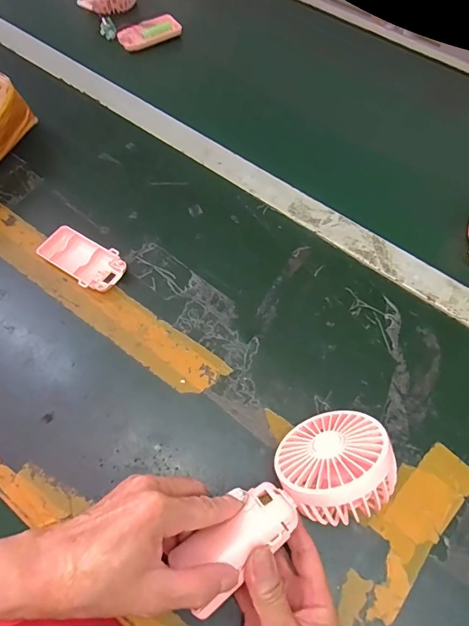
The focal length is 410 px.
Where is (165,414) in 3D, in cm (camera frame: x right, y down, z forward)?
(-6.5, 9.5, 38.1)

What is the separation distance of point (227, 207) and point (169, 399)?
23.6cm

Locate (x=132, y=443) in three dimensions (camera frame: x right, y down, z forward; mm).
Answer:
(-92, 117, 368)

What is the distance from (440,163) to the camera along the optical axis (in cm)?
105.3

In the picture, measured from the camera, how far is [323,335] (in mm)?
419

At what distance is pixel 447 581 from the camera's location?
32.8 cm

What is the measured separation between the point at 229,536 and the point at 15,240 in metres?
0.374

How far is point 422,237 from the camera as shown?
1.136 metres

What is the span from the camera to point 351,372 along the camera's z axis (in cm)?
40.4

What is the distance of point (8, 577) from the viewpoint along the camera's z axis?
23.5cm

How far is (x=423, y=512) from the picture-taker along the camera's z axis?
1.146 feet

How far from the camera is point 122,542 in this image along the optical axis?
0.241 m

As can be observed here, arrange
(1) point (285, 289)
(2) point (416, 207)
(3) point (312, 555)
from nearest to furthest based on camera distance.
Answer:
(3) point (312, 555) → (1) point (285, 289) → (2) point (416, 207)

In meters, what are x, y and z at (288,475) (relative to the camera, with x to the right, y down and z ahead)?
(0.040, 0.122, 0.305)

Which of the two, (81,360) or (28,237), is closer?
(81,360)

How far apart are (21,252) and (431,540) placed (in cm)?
48.3

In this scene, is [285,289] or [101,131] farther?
[101,131]

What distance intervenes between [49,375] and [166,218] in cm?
21.5

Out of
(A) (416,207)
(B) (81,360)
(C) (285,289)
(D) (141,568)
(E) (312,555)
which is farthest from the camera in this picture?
(A) (416,207)

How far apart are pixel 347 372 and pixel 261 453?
117 millimetres

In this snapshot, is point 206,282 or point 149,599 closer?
point 149,599

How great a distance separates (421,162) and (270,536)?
42.15 inches

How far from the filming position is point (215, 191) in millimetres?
494
